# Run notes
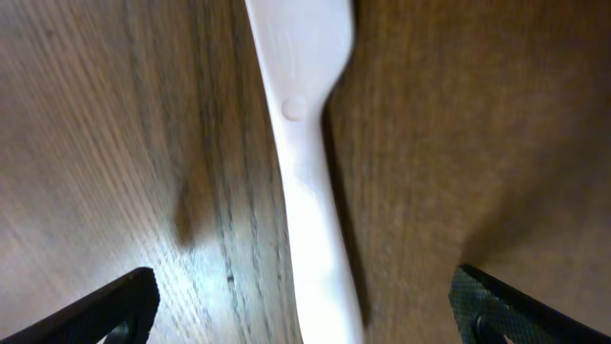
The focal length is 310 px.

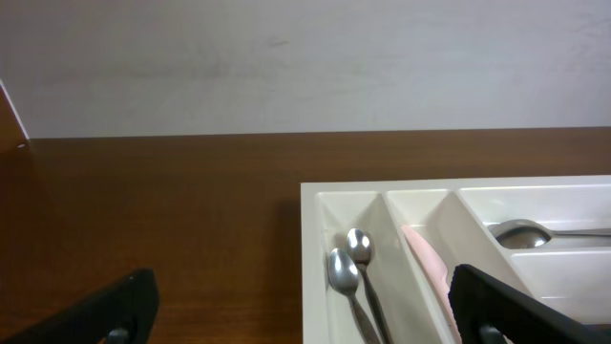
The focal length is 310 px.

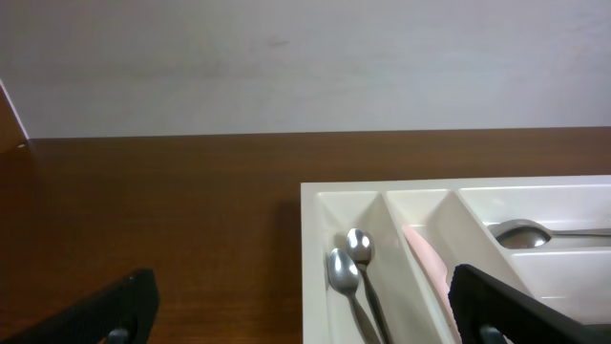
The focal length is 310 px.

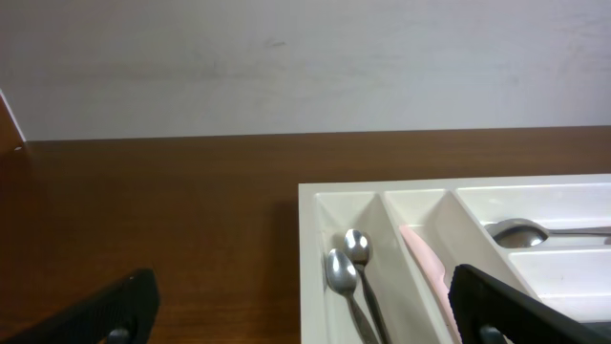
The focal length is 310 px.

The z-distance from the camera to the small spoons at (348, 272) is 29.4 centimetres.
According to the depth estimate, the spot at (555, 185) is 36.0 centimetres from the camera.
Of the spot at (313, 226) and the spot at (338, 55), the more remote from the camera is the spot at (338, 55).
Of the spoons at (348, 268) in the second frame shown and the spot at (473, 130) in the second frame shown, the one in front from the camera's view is the spoons at (348, 268) in the second frame shown.
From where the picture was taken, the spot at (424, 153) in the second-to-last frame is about 53.5 centimetres away.
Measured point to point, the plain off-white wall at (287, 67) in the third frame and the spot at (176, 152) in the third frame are 25.4 centimetres apart.
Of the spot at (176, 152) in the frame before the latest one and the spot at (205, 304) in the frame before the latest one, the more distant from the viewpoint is the spot at (176, 152) in the frame before the latest one.
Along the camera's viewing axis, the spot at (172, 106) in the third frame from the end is 59.5 centimetres out.
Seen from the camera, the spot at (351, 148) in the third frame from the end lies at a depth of 55.9 centimetres.
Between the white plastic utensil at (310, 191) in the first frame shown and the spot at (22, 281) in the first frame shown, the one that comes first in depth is the white plastic utensil at (310, 191) in the first frame shown.
